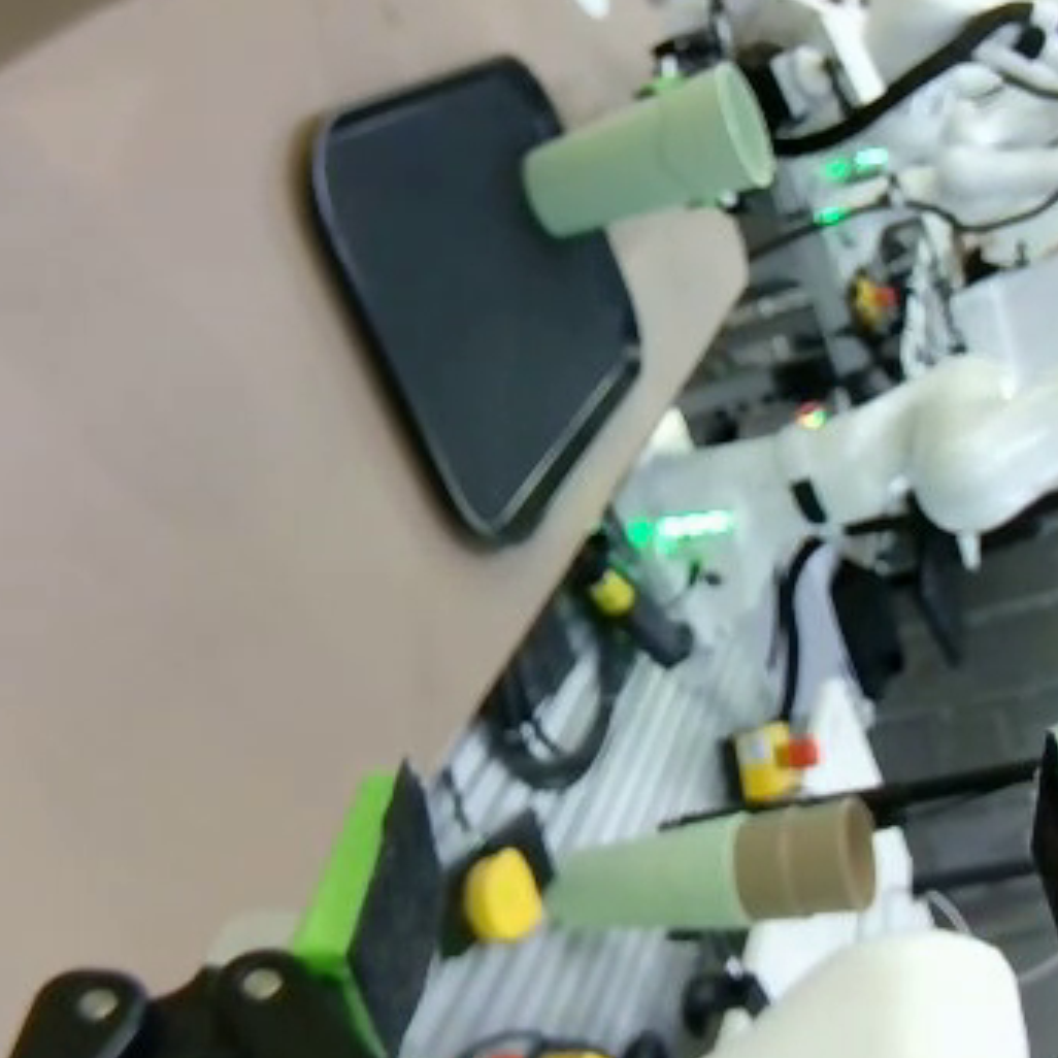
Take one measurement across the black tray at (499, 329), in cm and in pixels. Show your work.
Real span: about 26.0 cm
Opposite edges: (404, 94), (563, 477)
Span in pixels = sqrt((563 - 404)^2 + (477 - 94)^2) = 415 px
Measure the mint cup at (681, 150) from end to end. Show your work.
Real span: about 17.2 cm
Opposite edges: (535, 209), (762, 118)
Span in pixels = sqrt((762 - 535)^2 + (209 - 118)^2) = 245 px
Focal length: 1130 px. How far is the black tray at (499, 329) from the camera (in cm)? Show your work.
Depth = focal length * real span / span in pixels = 1130 * 26.0 / 415 = 70.8 cm
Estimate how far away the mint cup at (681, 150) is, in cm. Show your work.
Depth = focal length * real span / span in pixels = 1130 * 17.2 / 245 = 79.3 cm
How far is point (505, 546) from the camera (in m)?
0.626
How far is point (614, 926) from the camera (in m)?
0.833
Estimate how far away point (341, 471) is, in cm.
53.2
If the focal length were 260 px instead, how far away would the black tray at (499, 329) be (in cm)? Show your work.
Depth = focal length * real span / span in pixels = 260 * 26.0 / 415 = 16.3 cm
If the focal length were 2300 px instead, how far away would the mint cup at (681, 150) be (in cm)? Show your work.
Depth = focal length * real span / span in pixels = 2300 * 17.2 / 245 = 161.5 cm
